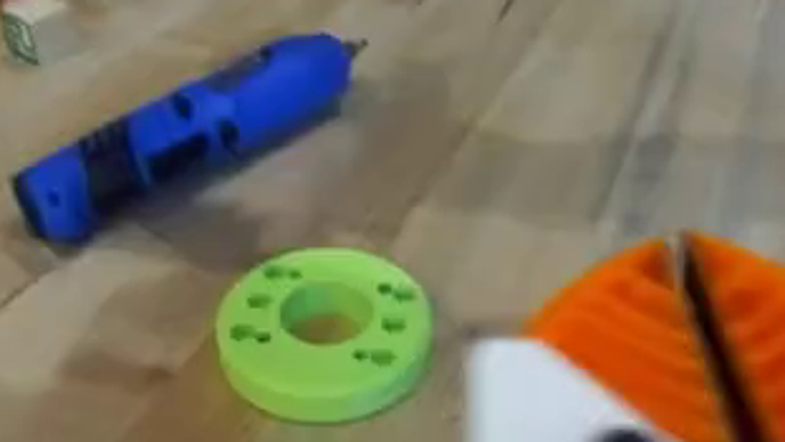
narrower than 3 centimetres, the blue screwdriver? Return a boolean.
False

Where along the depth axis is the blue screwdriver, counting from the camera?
Roughly 45.2 centimetres

